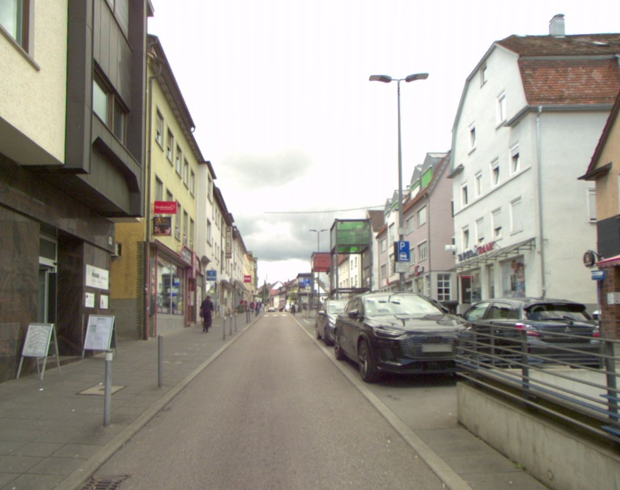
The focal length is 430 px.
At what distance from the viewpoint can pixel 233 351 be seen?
45.0ft

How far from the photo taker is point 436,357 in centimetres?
691

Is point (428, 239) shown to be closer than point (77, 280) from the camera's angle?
No

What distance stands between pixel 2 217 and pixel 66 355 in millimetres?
4102

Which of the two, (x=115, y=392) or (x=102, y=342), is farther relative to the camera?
(x=102, y=342)

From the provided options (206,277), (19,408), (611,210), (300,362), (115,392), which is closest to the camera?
(19,408)

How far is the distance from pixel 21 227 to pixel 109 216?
3292 millimetres

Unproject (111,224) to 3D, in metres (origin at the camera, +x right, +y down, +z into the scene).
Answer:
(-5.58, -0.57, 11.71)

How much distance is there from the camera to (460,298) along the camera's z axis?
30.1 meters

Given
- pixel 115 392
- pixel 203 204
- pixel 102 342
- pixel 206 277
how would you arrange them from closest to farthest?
pixel 115 392 → pixel 102 342 → pixel 203 204 → pixel 206 277

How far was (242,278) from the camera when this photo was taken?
5976cm

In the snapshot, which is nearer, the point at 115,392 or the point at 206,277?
the point at 115,392

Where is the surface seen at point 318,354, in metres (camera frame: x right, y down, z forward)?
(0.18, 3.26, 12.59)

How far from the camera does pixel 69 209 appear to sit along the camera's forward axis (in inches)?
374

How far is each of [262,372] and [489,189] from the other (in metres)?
21.4

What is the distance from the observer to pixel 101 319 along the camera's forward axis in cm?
1104

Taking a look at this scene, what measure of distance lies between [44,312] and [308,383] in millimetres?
6564

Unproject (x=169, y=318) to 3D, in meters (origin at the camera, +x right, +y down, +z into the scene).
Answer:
(-6.31, 3.22, 18.29)

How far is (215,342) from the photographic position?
16151 mm

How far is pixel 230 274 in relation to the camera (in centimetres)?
4278

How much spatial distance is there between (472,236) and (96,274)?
23.8m

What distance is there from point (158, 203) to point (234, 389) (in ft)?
37.4

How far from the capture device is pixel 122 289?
48.2 feet
